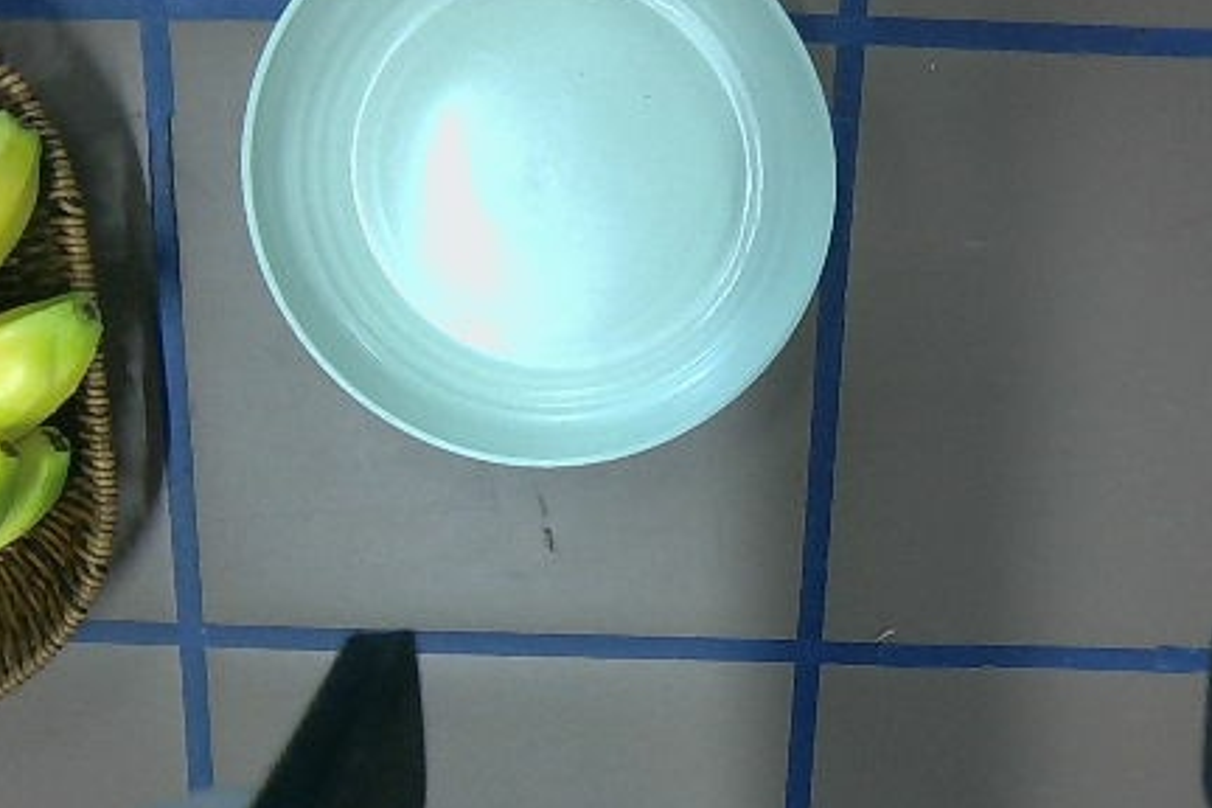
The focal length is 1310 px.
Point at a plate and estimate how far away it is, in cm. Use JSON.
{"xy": [537, 147], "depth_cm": 45.3}
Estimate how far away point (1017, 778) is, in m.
0.529
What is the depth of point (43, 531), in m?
0.463
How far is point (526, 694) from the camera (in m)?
0.514
